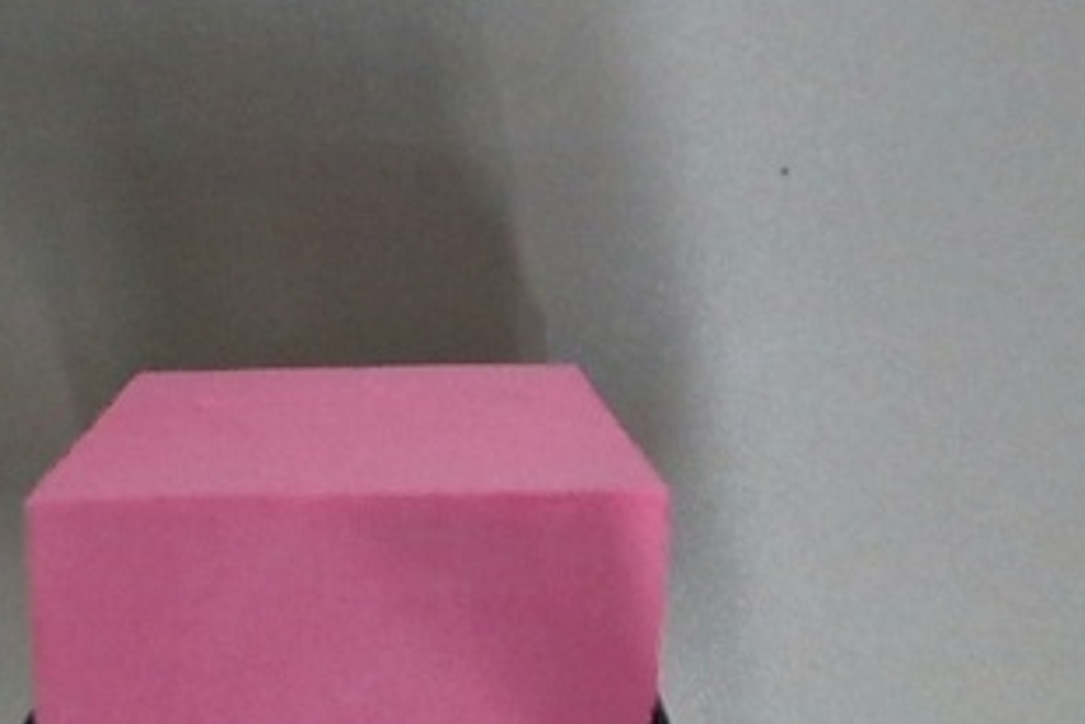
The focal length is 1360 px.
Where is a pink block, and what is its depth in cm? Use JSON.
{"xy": [344, 606], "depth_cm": 12.0}
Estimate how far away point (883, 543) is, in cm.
20.4
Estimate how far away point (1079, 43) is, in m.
0.200
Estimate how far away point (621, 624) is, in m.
0.121
